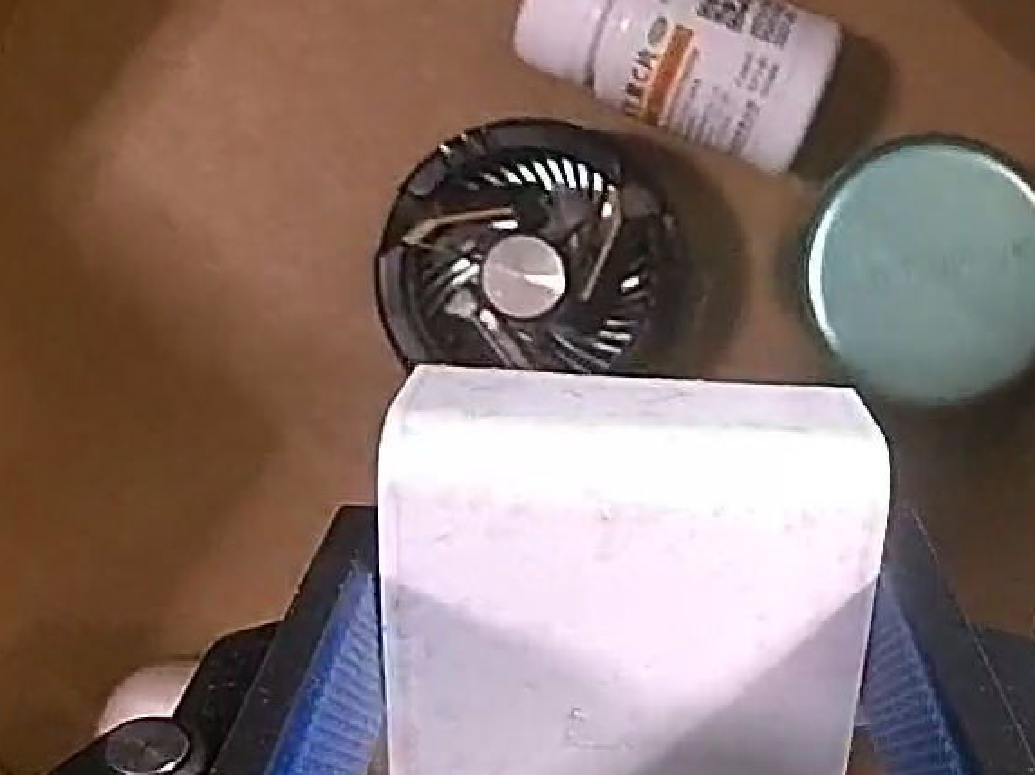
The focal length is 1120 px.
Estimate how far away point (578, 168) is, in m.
0.204
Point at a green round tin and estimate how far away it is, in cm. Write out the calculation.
Position in the image: (932, 264)
Opposite edges: (874, 154), (993, 393)
Apparent size = √((993 − 874)² + (393 − 154)²) = 267 px
True size ≈ 4.1 cm
Depth = focal length × true size ÷ apparent size = 1120 × 4.1 ÷ 267 = 17.2 cm
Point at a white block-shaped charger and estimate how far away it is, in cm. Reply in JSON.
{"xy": [625, 591], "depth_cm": 10.8}
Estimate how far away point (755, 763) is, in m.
0.111
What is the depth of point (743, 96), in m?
0.199
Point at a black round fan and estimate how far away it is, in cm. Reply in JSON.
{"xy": [535, 264], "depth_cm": 20.4}
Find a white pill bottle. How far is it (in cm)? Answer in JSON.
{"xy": [680, 47], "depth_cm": 19.8}
